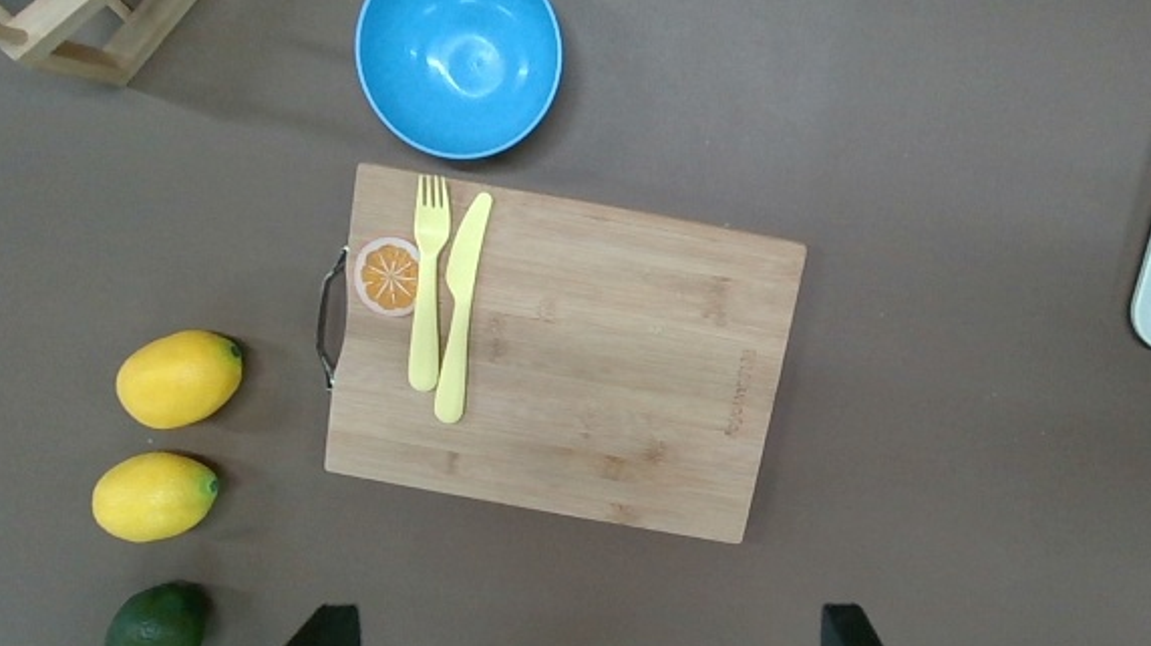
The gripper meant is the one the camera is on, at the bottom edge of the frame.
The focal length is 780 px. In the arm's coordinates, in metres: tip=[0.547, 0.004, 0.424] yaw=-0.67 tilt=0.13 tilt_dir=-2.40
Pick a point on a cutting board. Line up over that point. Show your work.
Cutting board: at (628, 333)
Spot straight below the gripper: (639, 287)
Error right in the image ≈ -0.009 m
Error up in the image ≈ -0.034 m
Image right, in the arm's axes = (cos(yaw), sin(yaw)) = (cos(-0.67), sin(-0.67)) = (0.784, -0.621)
Image up, in the arm's axes = (-sin(yaw), cos(yaw)) = (0.621, 0.784)
Move = error right × image right + error up × image up = -0.009 × (0.784, -0.621) + (-0.034) × (0.621, 0.784) = (-0.028, -0.021) m
Target = tip + move = (0.547, 0.004) + (-0.028, -0.021) = (0.519, -0.017) m
Length of the move = √((-0.028)² + (-0.021)²) = 0.035 m
Lined up already (within 0.02 m)? 0.035 ≥ 0.02, so no
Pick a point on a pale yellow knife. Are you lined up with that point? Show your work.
Pale yellow knife: at (463, 258)
Spot straight below the gripper: (639, 287)
Error right in the image ≈ -0.127 m
Error up in the image ≈ 0.024 m
Image right, in the arm's axes = (cos(yaw), sin(yaw)) = (cos(-0.67), sin(-0.67)) = (0.784, -0.621)
Image up, in the arm's axes = (-sin(yaw), cos(yaw)) = (0.621, 0.784)
Move = error right × image right + error up × image up = -0.127 × (0.784, -0.621) + 0.024 × (0.621, 0.784) = (-0.085, 0.098) m
Target = tip + move = (0.547, 0.004) + (-0.085, 0.098) = (0.462, 0.102) m
Length of the move = √((-0.085)² + 0.098²) = 0.130 m
Lined up (within 0.02 m)? 0.130 ≥ 0.02, so no
